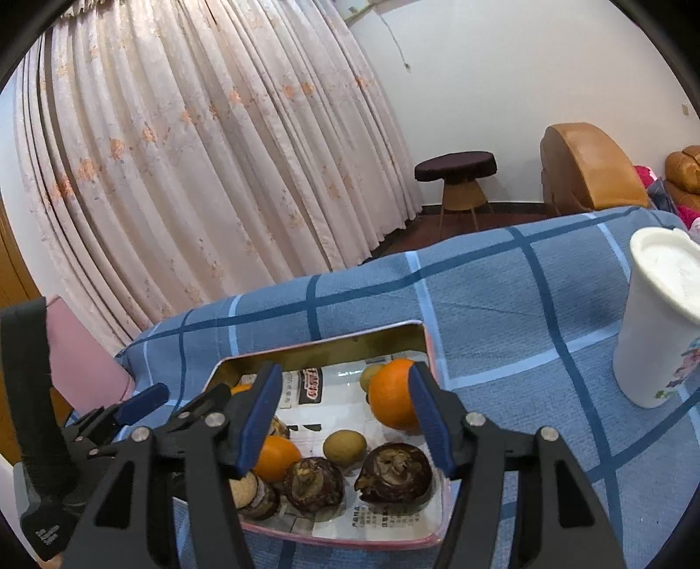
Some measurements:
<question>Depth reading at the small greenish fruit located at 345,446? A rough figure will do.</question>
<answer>about 15cm</answer>
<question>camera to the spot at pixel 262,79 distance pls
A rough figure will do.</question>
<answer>about 104cm</answer>
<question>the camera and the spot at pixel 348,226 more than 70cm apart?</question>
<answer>yep</answer>
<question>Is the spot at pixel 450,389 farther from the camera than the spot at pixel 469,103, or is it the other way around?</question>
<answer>the spot at pixel 469,103</answer>
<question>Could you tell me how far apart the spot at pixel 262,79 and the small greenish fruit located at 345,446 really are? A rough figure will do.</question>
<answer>about 163cm</answer>
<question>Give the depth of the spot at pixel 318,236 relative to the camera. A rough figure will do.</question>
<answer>about 147cm</answer>
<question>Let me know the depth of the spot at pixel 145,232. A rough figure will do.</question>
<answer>about 83cm</answer>
